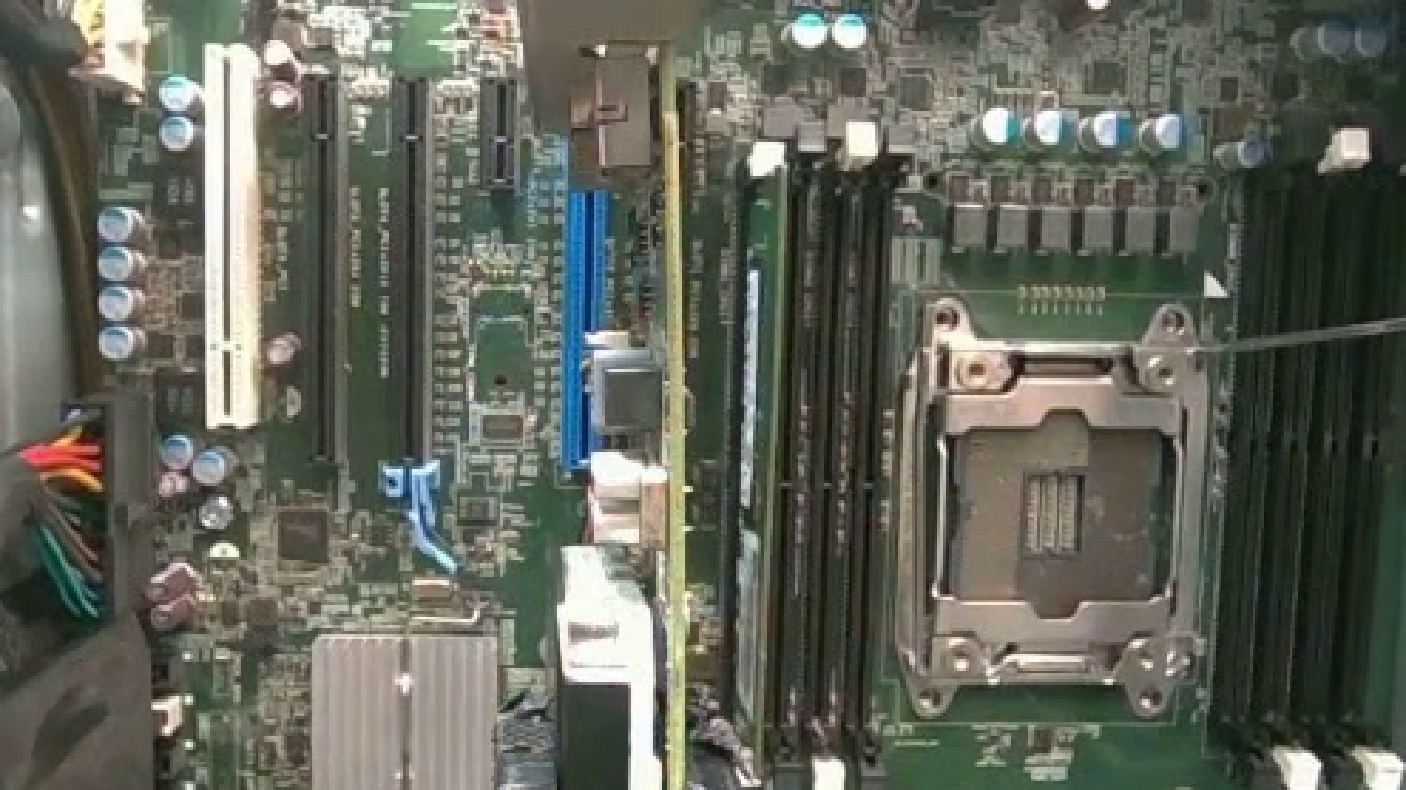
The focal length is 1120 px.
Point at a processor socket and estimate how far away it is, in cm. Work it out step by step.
Location: (1049, 535)
Edges: (1047, 683), (1056, 342)
Size in the image = √((1056 - 1047)² + (683 - 342)²) = 341 px
Real size ≈ 8.4 cm
Depth = focal length × real size / size in the image = 1120 × 8.4 / 341 = 27.6 cm
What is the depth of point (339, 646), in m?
0.267
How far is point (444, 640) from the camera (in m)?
0.270
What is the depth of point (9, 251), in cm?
23.7
